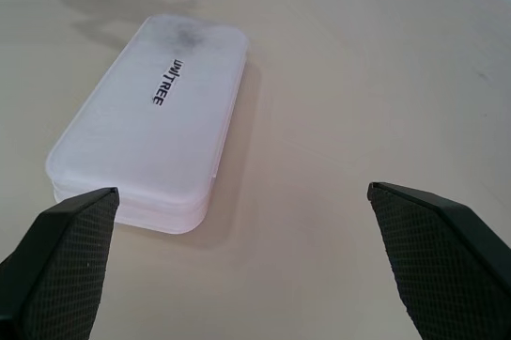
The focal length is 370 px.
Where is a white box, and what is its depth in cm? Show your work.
Position in the image: (146, 136)
Endpoints: (85, 101), (224, 137)
Apparent span = √((224 − 85)² + (137 − 101)²) = 144 px
True span ≈ 7.1 cm
Distance from the camera = focal length × true span ÷ apparent span = 370 × 7.1 ÷ 144 = 18.2 cm
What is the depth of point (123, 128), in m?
0.174
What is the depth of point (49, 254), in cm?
6.4
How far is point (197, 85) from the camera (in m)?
0.204
